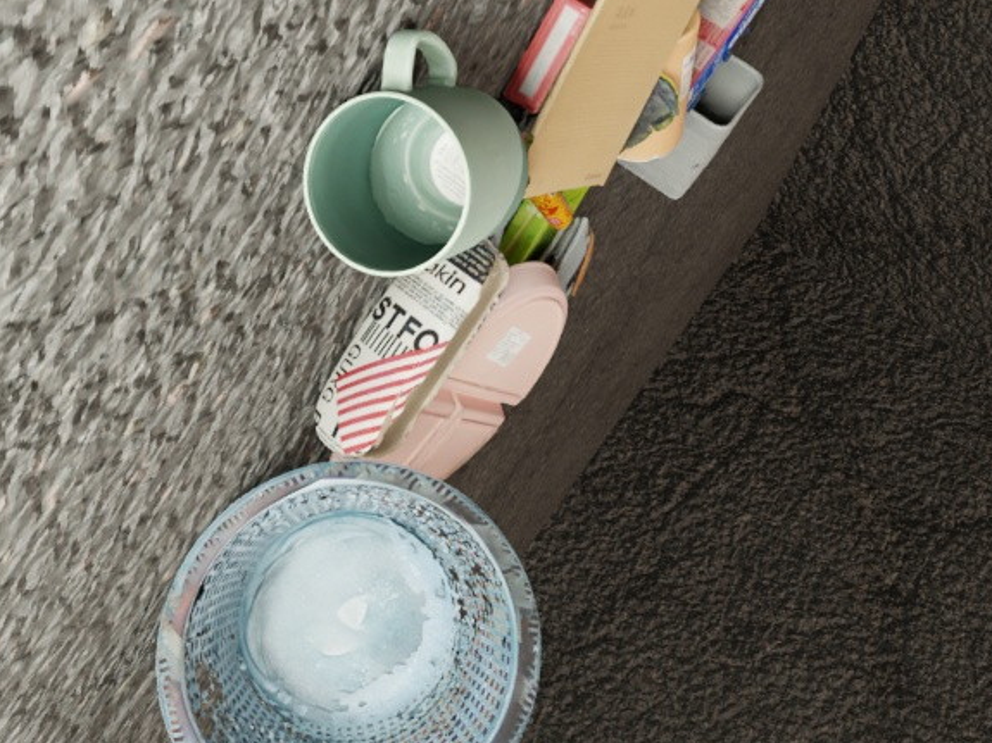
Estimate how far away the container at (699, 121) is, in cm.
140.2
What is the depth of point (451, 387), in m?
1.133
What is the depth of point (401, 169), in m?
0.720
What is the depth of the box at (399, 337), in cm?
100.6
